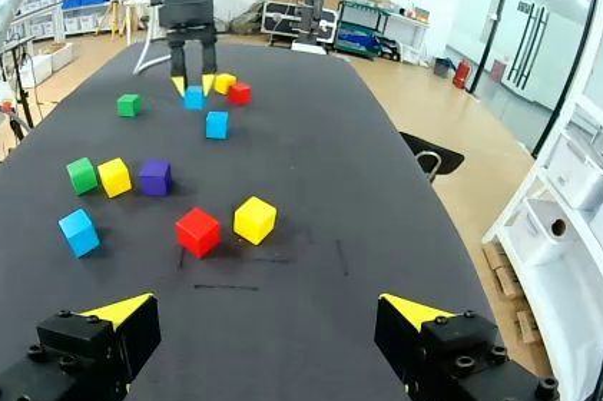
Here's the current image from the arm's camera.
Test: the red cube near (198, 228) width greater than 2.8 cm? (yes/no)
Yes
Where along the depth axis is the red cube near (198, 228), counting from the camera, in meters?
Roughly 0.271 m from the viewpoint.
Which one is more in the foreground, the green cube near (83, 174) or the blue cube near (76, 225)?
The nearer one is the blue cube.
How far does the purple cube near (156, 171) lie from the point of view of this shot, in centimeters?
I'd say 32.2 cm.
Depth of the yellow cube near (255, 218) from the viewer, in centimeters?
I'd estimate 29.1 cm.
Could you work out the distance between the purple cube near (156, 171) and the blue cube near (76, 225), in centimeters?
The distance is about 11.1 cm.
